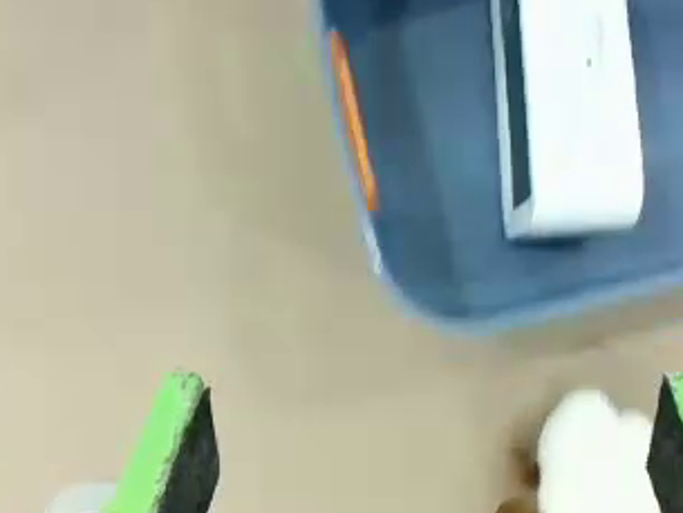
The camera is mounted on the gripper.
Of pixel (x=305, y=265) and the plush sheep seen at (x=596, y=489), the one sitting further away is pixel (x=305, y=265).
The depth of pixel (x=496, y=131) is 394 mm.
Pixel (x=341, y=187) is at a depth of 404 mm.
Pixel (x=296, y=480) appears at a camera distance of 391 mm.
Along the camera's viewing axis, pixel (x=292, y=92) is 410 mm out.
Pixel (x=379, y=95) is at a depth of 398 mm.
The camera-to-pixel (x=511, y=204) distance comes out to 366 mm.
